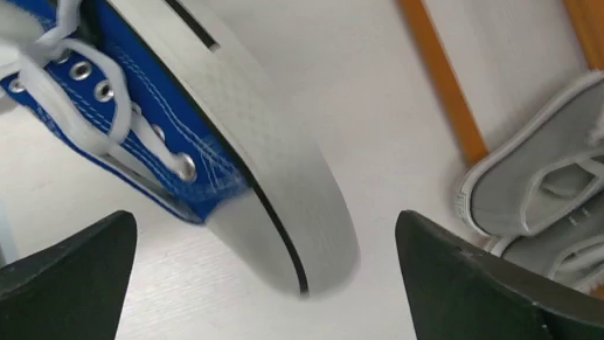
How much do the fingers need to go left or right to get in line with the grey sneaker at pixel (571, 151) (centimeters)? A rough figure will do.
25 right
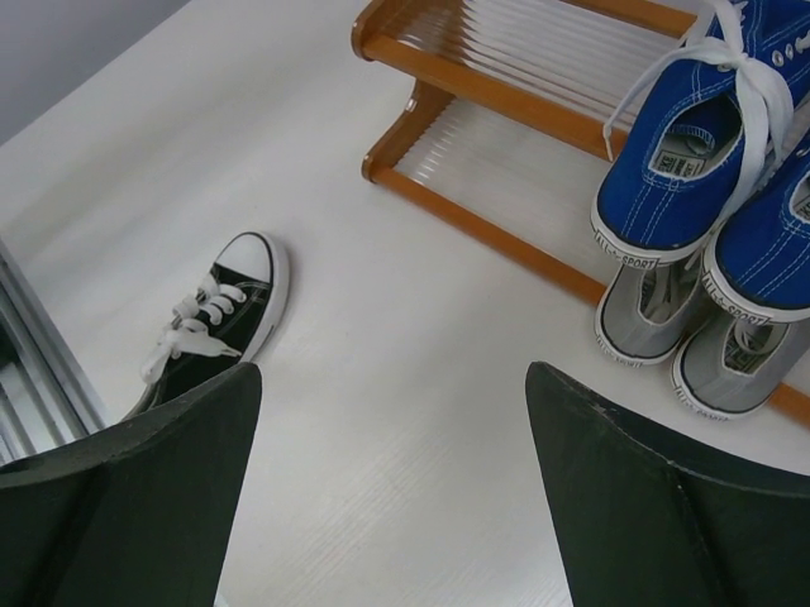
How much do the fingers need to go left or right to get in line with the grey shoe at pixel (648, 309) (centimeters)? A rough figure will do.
18 right
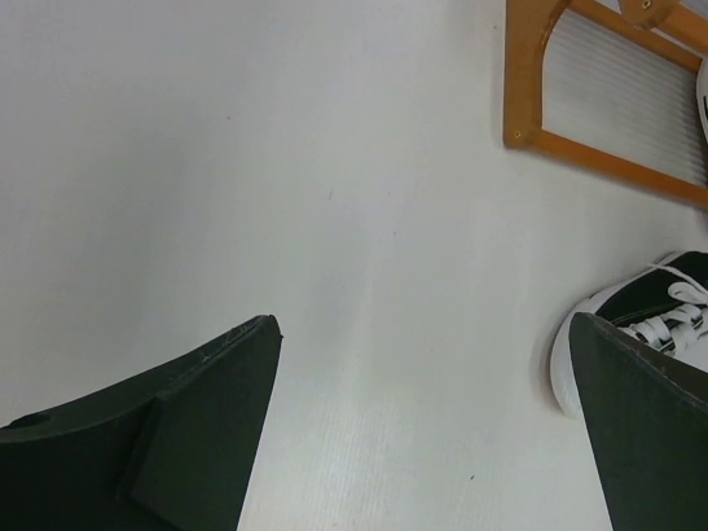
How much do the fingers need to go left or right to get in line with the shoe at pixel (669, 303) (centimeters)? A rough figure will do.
22 right
